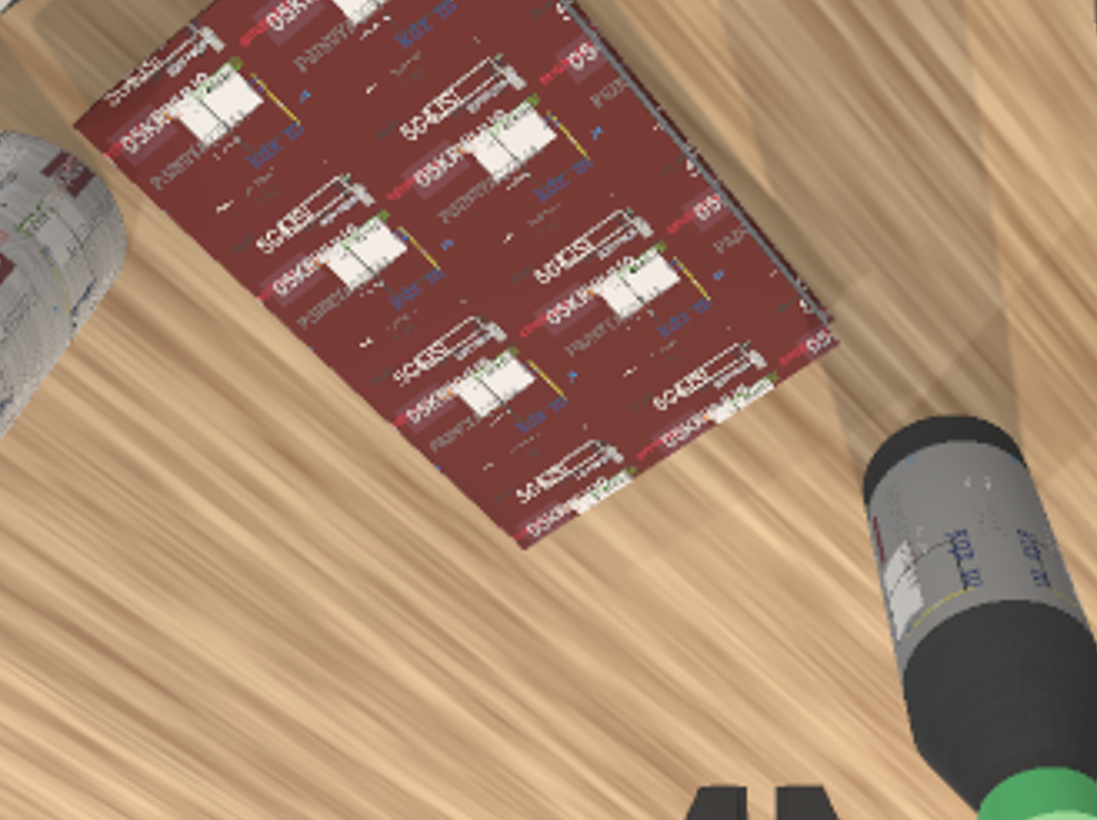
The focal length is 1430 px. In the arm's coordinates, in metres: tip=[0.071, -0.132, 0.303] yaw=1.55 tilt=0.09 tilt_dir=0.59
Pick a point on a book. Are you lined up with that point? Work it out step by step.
Book: at (461, 198)
Going straight down, the gripper lands at: (701, 38)
Error right in the image ~ -0.064 m
Error up in the image ~ -0.036 m
Image right, in the arm's axes = (cos(yaw), sin(yaw)) = (cos(1.55), sin(1.55)) = (0.021, 1.000)
Image up, in the arm's axes = (-sin(yaw), cos(yaw)) = (-1.000, 0.021)
Move = error right * image right + error up * image up = -0.064 * (0.021, 1.000) + (-0.036) * (-1.000, 0.021) = (0.035, -0.065) m
New position = tip + move = (0.071, -0.132) + (0.035, -0.065) = (0.106, -0.197) m
Length of the move = sqrt(0.035**2 + (-0.065)**2) = 0.074 m
Lined up (within 0.02 m)? 0.074 >= 0.02, so no
